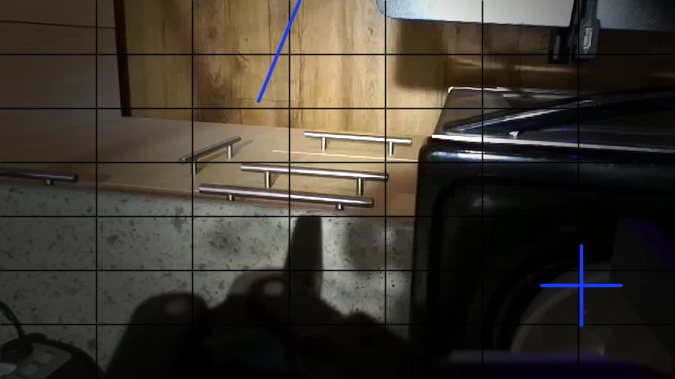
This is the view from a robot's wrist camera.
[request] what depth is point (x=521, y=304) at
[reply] The depth is 0.426 m.
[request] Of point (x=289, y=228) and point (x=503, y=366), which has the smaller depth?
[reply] Pretty sure it's point (x=503, y=366).
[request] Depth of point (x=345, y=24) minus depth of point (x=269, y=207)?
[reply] About 0.765 m further away.
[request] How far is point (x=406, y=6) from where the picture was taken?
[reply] It's 0.539 m away.
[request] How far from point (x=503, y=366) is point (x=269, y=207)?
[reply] Roughly 0.449 m in a straight line.
